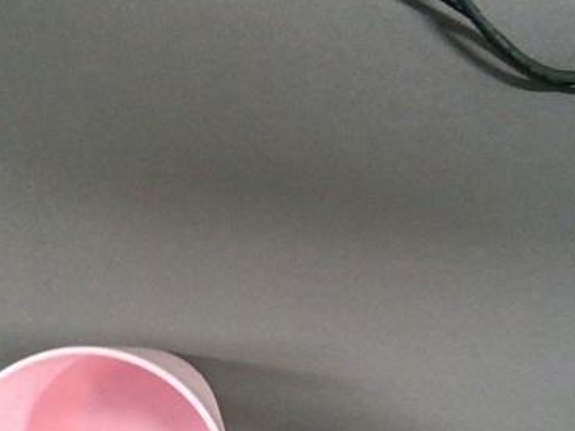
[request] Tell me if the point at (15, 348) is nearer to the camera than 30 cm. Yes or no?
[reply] yes
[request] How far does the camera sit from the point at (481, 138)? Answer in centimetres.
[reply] about 24.7 cm
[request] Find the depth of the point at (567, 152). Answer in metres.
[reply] about 0.248 m
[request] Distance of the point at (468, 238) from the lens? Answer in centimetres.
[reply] about 24.2 cm
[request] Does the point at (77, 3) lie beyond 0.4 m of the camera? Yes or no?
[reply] no
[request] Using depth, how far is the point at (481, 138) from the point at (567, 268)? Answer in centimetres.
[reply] about 6.0 cm
